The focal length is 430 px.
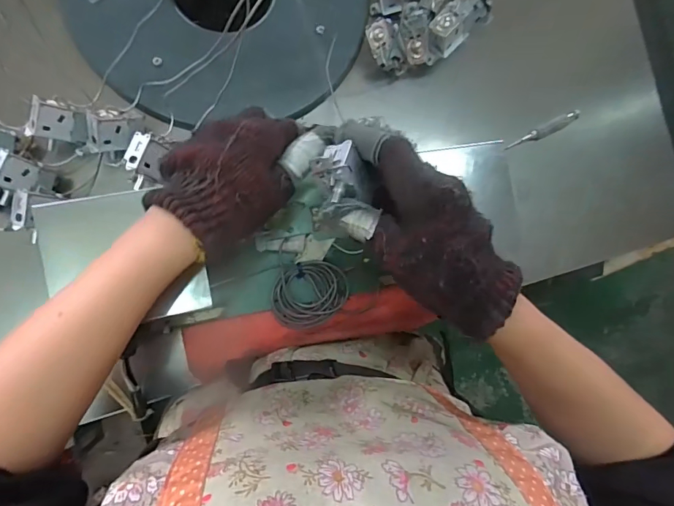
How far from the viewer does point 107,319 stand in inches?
10.68

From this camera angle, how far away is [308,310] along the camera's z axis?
44.6 centimetres

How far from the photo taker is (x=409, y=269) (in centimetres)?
27.1

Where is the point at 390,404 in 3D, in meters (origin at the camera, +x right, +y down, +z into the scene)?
(0.037, 0.104, 0.292)

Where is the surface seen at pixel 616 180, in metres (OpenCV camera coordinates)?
(0.360, -0.094, 0.547)

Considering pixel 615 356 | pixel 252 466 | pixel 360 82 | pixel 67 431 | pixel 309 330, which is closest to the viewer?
pixel 252 466

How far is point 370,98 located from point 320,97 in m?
0.068

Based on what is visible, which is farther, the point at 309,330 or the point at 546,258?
the point at 546,258

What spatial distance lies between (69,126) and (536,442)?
0.470 metres

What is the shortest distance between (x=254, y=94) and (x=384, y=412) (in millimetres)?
340

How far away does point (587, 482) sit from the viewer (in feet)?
1.029

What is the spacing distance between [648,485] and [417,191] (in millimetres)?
254

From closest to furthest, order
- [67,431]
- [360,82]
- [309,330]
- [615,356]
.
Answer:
[67,431], [309,330], [360,82], [615,356]

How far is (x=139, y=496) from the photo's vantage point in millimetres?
225

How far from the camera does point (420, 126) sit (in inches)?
19.55

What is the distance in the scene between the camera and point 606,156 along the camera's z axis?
0.540m

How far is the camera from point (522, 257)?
1.652 ft

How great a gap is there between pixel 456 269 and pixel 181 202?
0.599ft

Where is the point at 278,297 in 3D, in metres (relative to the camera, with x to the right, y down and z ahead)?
(-0.061, 0.046, 0.441)

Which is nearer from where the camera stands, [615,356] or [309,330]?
[309,330]

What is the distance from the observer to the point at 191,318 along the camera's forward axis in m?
0.436

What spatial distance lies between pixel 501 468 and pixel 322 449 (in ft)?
0.332

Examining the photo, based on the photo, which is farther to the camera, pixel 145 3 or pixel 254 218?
pixel 145 3
